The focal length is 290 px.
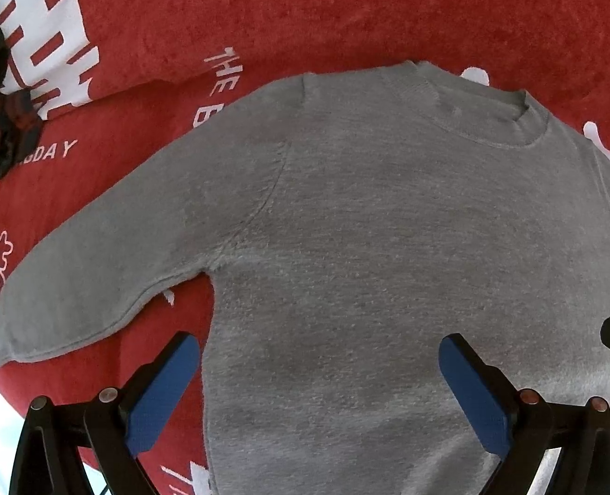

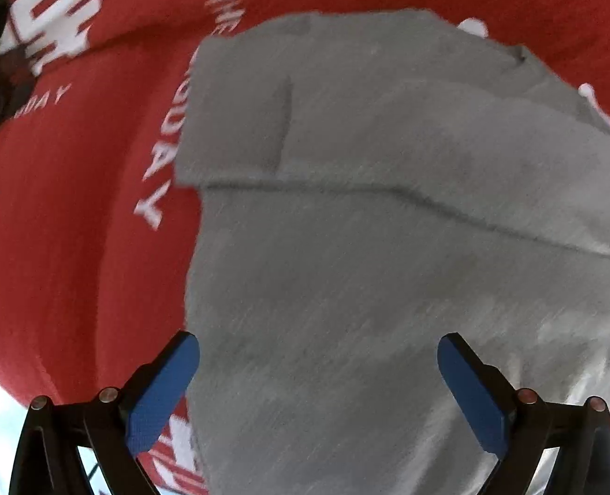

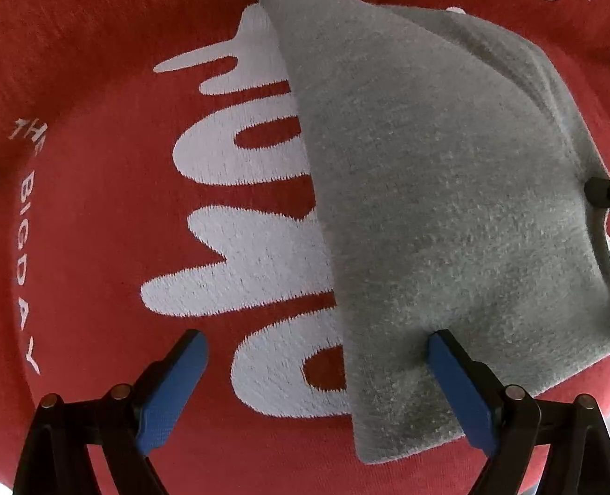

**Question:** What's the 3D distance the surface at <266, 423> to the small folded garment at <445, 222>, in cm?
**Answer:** Around 13.6 cm

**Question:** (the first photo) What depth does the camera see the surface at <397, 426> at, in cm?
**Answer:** Around 14.2 cm

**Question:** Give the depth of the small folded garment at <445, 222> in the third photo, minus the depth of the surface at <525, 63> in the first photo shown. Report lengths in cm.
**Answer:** -4.9 cm

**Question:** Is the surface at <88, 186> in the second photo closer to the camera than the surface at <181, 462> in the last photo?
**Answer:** No

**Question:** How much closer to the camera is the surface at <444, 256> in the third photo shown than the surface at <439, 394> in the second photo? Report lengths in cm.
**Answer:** 3.2 cm

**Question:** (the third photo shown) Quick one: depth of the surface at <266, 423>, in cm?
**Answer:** Around 13.4 cm

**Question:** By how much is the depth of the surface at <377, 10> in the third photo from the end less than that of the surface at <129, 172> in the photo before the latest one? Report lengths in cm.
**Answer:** 4.9 cm

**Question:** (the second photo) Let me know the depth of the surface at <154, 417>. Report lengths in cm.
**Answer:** Around 6.7 cm

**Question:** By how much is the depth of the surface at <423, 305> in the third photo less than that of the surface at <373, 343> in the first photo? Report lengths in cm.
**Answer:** 4.6 cm

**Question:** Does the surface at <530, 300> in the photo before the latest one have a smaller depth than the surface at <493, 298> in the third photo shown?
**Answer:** No

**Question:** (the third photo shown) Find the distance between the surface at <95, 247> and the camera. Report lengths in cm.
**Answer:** Around 16.1 cm

